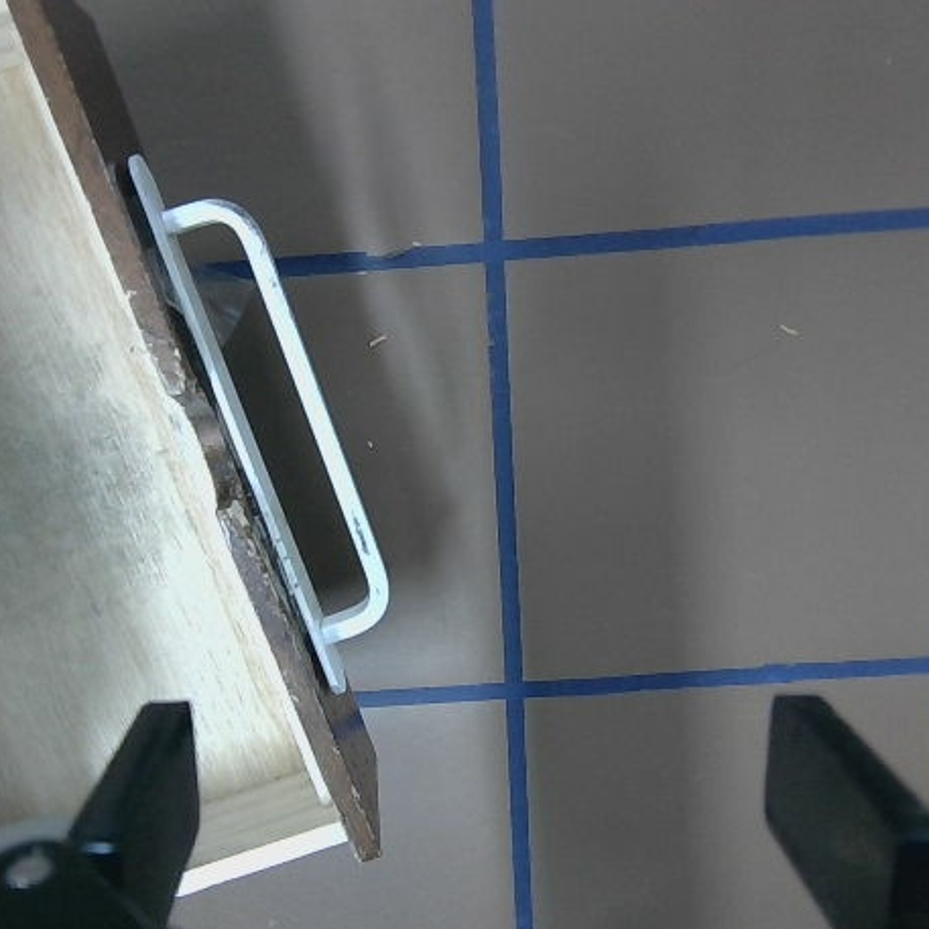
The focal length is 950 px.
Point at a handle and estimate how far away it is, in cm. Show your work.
Pixel: (173, 222)
Edge pixels: (196, 203), (359, 632)
Size in pixels = √((359 − 196)² + (632 − 203)²) = 459 px
True size ≈ 16.0 cm
Distance from the camera = focal length × true size / size in pixels = 950 × 16.0 / 459 = 33.1 cm
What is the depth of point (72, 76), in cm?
28.1
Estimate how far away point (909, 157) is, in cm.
45.1
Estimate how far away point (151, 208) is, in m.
0.31
